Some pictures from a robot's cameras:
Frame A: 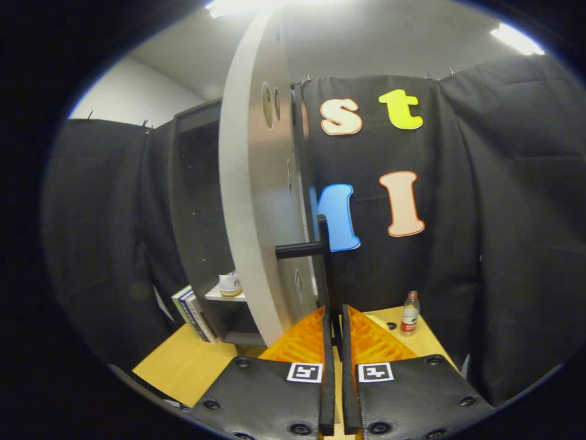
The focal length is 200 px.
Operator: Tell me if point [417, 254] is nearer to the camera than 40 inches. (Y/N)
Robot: Y
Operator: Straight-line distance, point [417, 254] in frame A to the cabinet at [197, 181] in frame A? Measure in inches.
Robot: ~34.9 inches
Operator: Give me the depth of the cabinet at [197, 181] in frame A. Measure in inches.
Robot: ~24.1 inches
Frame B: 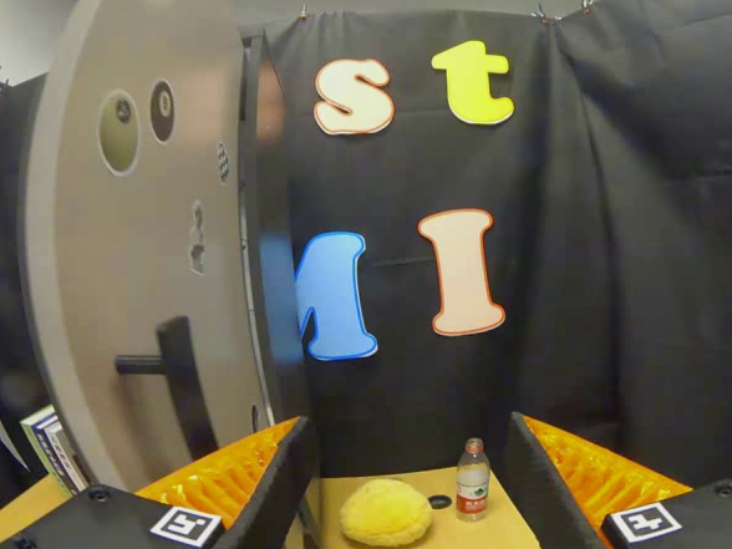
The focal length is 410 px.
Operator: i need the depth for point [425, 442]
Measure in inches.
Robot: ~32.7 inches
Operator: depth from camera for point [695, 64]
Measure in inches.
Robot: ~18.0 inches
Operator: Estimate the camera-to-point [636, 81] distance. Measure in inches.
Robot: ~23.7 inches
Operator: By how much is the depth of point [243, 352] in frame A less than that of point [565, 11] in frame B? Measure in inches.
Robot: 9.4 inches
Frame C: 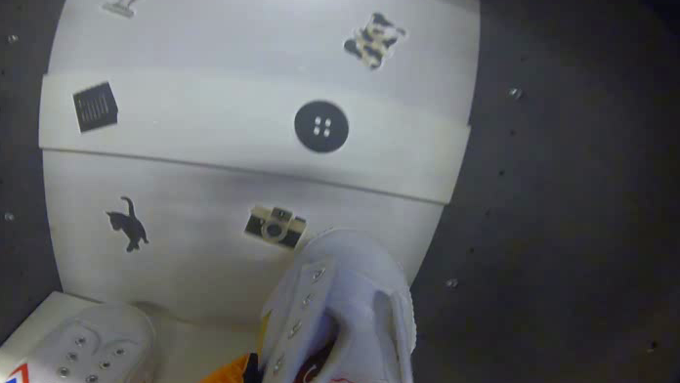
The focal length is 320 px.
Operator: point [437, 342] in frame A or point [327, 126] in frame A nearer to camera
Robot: Point [437, 342] in frame A
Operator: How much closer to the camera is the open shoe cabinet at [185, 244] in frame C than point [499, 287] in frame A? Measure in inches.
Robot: 8.2 inches
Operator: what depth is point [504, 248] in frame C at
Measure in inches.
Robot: ~7.4 inches
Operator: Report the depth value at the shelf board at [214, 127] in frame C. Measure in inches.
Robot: ~8.1 inches
